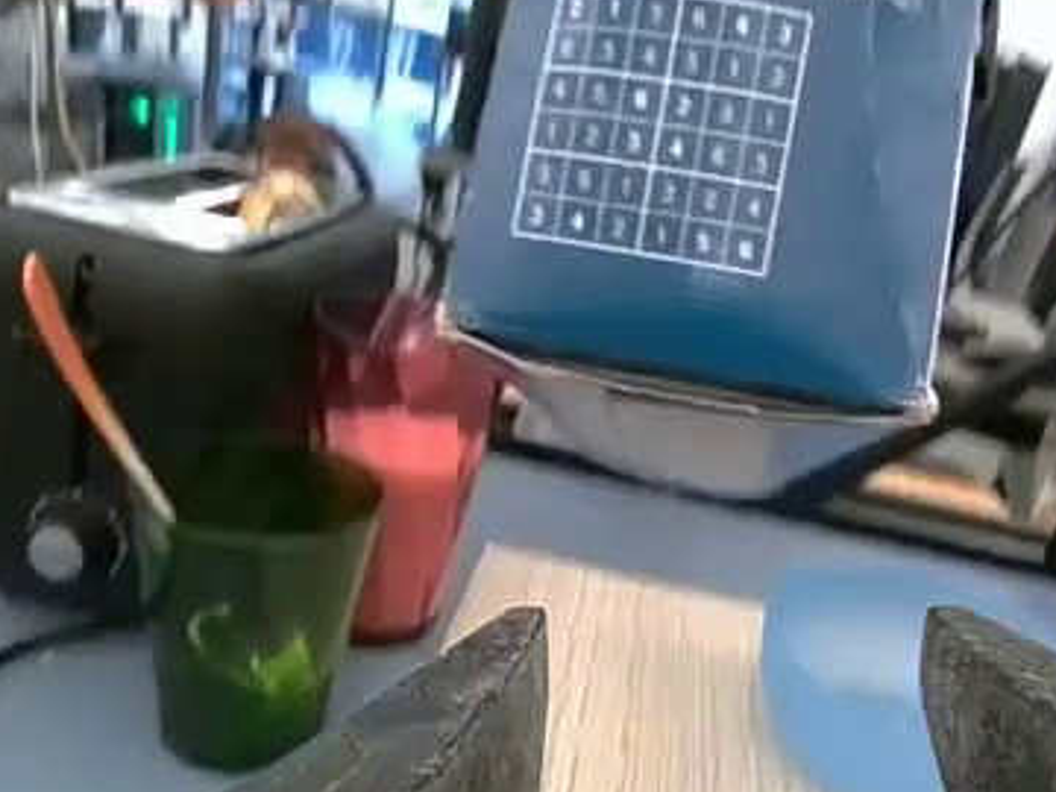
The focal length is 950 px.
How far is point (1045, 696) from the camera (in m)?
0.081
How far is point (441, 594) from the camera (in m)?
0.512
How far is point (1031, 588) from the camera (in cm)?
70.5
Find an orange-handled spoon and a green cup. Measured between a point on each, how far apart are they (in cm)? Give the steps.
Orange-handled spoon: at (36, 283), depth ~ 29.5 cm
Green cup: at (250, 570), depth ~ 32.0 cm
Offset across the image ~ 10.8 cm
Depth offset = 32.0 - 29.5 = 2.5 cm
Total distance = sqrt(offset across the image**2 + depth offset**2) = sqrt(10.8**2 + 2.5**2) = 11.1 cm
